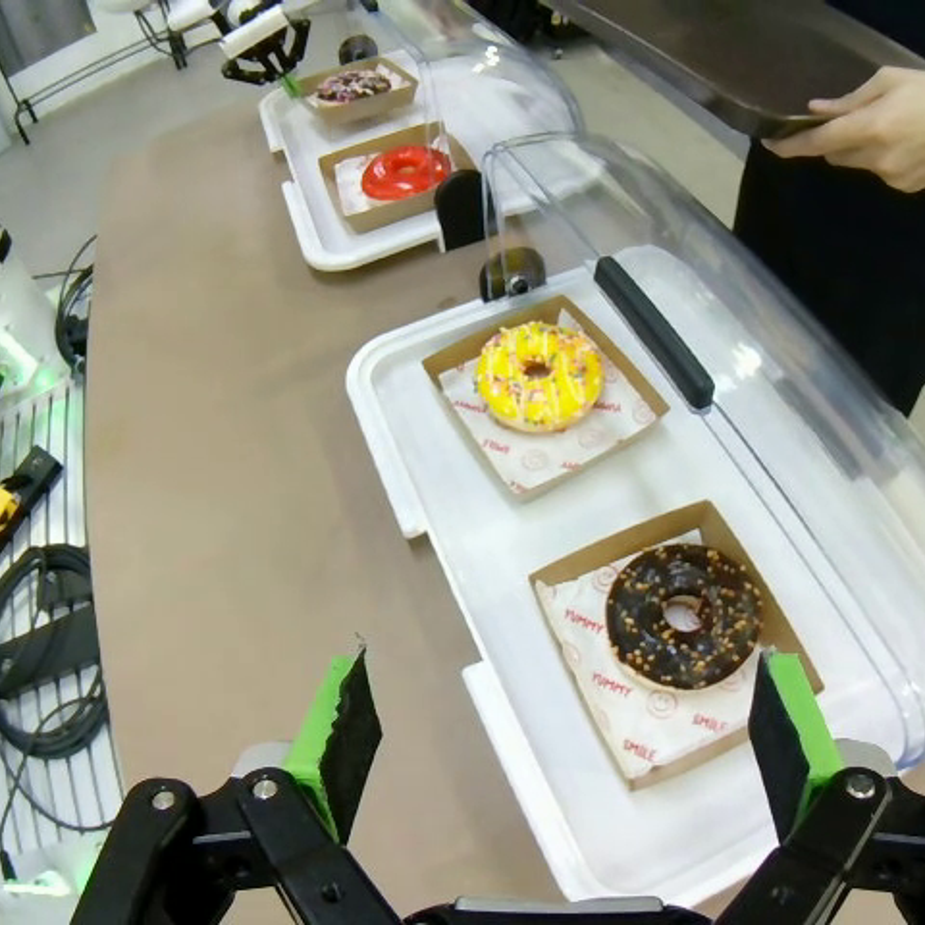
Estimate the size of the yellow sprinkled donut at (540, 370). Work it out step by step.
Actual span ≈ 9.2 cm
Edges: (476, 376), (602, 376)
Span in pixels = 602 - 476 = 126 px
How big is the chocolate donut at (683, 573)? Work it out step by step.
Actual span ≈ 9.2 cm
Edges: (607, 616), (762, 616)
Span in pixels = 762 - 607 = 155 px
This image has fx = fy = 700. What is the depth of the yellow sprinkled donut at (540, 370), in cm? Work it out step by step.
Depth = focal length * actual span / span in pixels = 700 * 9.2 / 126 = 51.1 cm
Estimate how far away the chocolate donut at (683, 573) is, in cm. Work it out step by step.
Depth = focal length * actual span / span in pixels = 700 * 9.2 / 155 = 41.5 cm
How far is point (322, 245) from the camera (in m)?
0.627
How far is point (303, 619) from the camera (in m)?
0.444
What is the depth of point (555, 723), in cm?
39.8
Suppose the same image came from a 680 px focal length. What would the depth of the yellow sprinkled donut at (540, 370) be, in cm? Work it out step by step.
Depth = focal length * actual span / span in pixels = 680 * 9.2 / 126 = 49.7 cm
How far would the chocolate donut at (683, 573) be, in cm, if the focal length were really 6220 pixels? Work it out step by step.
Depth = focal length * actual span / span in pixels = 6220 * 9.2 / 155 = 369.2 cm
